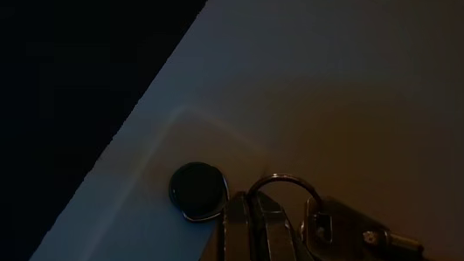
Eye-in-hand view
Checking: how far is the keys from my camera right now?
Answer: Around 10.7 centimetres.
What would you say the width of the hook is?
Answer: About 2.0 centimetres.
What's the as-the-crow-flies distance from the keys to the hook?
Answer: They're about 5.5 centimetres apart.
depth of the hook
Answer: Approximately 12.0 centimetres.
